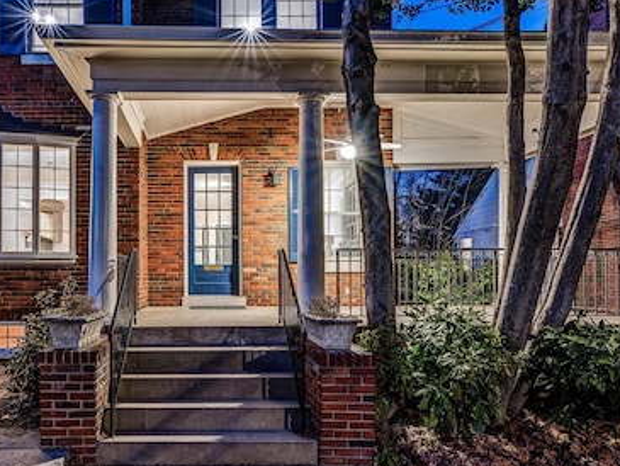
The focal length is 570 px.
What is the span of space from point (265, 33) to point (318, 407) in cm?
365

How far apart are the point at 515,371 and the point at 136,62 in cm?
467

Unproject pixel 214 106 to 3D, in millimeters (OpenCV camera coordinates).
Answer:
(-1314, -1739, 7694)

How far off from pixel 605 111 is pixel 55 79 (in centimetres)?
662

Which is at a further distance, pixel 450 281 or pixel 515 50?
pixel 450 281

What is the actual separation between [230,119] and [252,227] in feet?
5.48

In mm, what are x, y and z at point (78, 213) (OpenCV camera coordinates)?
(-3257, -271, 7731)

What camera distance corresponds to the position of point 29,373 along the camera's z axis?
4.88 meters

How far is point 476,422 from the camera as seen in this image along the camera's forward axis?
4.77m

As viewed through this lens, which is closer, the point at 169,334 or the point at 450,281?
the point at 169,334

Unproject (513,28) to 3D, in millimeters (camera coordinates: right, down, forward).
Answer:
(2018, -2071, 6009)

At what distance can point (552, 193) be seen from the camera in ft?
16.5

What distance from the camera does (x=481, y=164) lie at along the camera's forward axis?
33.1 ft

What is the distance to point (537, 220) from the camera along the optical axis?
198 inches

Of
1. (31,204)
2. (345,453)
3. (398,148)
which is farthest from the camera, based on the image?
(398,148)

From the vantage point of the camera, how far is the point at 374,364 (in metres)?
4.54

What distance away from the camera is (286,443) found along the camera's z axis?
457 cm

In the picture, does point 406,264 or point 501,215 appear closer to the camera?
point 406,264

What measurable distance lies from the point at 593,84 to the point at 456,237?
12.8m

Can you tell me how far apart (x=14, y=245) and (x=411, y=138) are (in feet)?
19.9

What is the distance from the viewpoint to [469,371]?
15.8 feet

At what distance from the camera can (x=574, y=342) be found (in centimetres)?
532

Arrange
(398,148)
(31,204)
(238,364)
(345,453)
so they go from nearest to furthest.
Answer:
(345,453)
(238,364)
(31,204)
(398,148)
